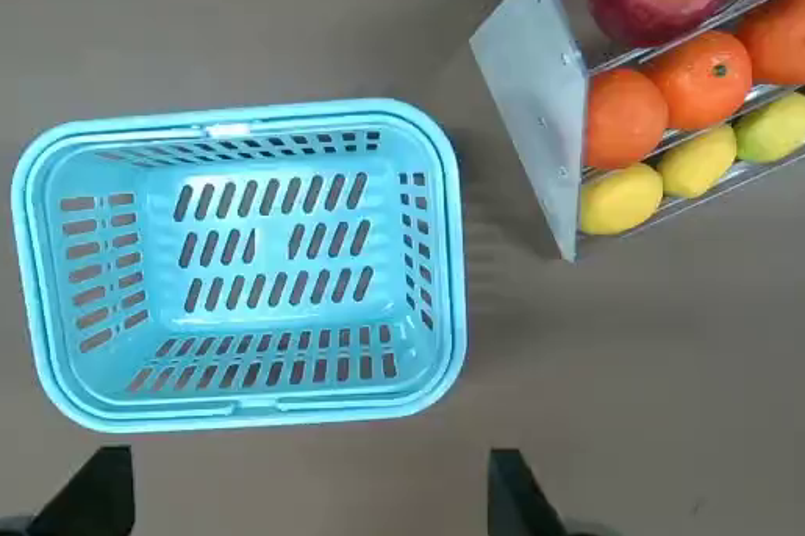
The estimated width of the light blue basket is 32.2 cm.
